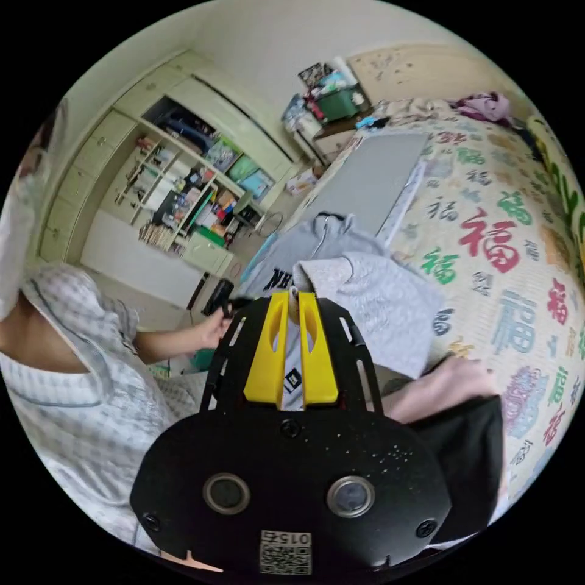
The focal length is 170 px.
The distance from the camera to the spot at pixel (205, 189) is 170.9 cm.
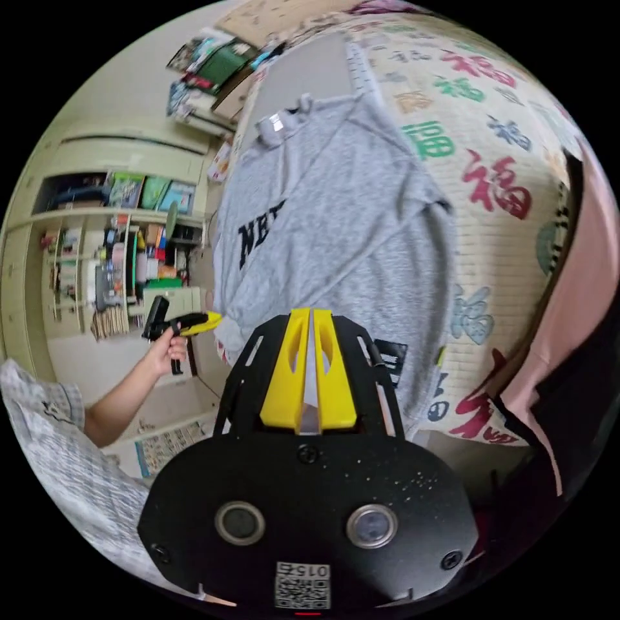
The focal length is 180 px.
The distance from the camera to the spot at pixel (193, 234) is 165.6 cm.
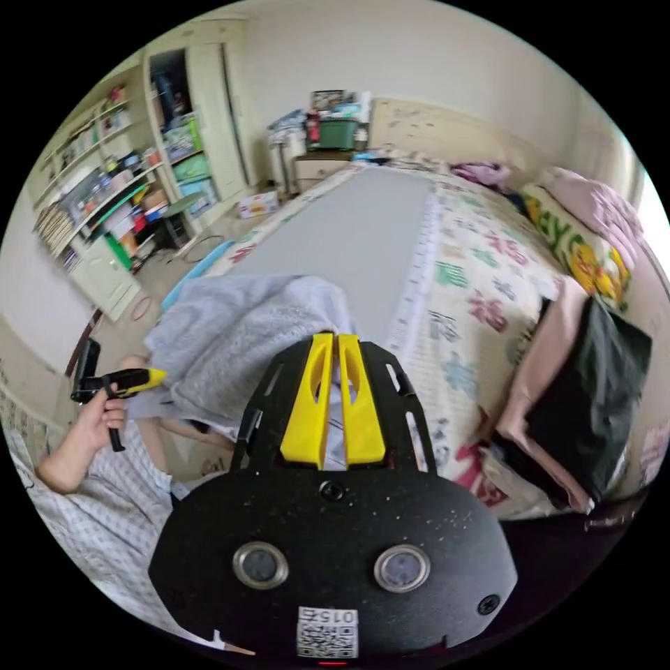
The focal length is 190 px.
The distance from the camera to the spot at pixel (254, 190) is 192.2 cm.
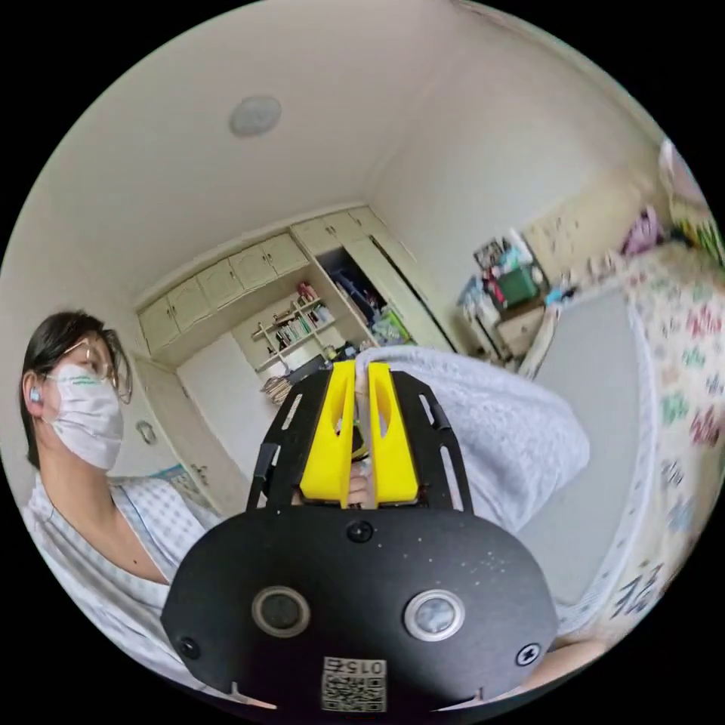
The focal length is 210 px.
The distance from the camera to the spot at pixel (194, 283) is 177.0 cm.
